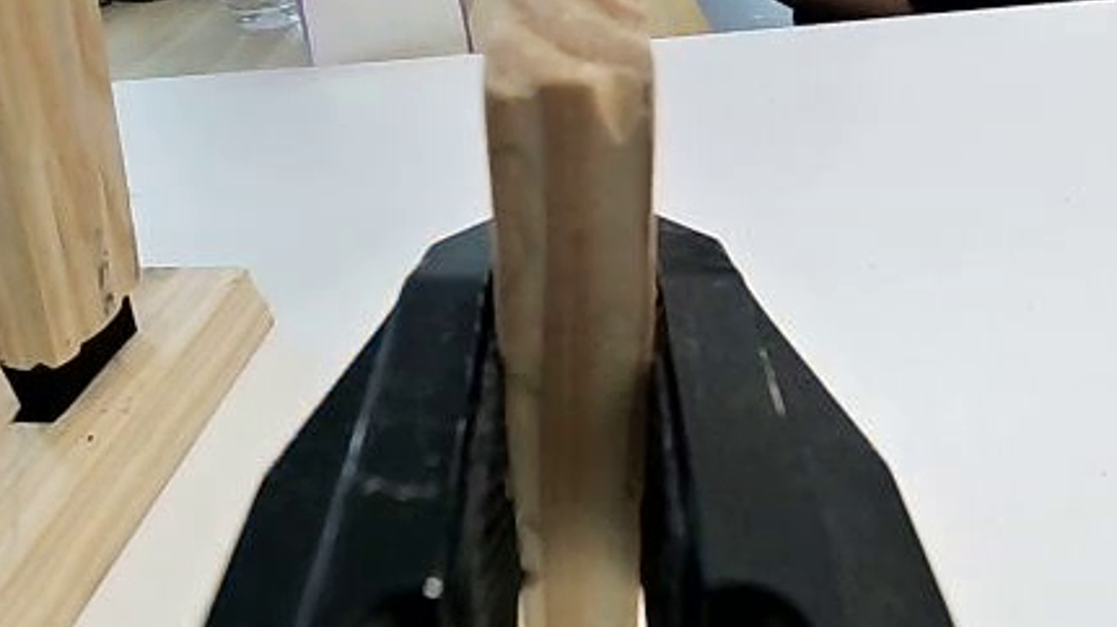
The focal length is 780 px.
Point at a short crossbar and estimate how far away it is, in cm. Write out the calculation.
Location: (568, 239)
Endpoints: (506, 378), (646, 376)
Size in pixels = sqrt((646 - 506)^2 + (378 - 376)^2) = 140 px
Actual size: about 1.2 cm
Depth = focal length * actual size / size in pixels = 780 * 1.2 / 140 = 6.7 cm
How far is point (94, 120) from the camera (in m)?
0.208
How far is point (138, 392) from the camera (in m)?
0.224
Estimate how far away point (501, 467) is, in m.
0.068
